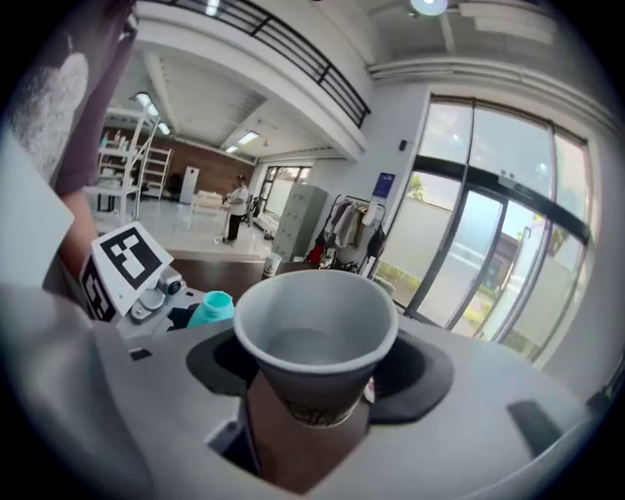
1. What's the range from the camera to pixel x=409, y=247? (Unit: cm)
223.1 centimeters
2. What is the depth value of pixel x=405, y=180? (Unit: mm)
2169 millimeters
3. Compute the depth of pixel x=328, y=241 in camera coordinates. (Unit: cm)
261.4 centimeters
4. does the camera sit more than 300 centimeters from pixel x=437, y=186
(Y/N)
N
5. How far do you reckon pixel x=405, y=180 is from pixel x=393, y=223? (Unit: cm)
78.5 centimeters
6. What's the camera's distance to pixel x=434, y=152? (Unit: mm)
1915 millimeters
